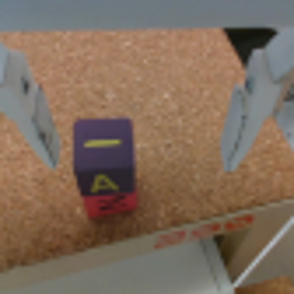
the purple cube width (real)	3.2 cm.
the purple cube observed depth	20.1 cm.
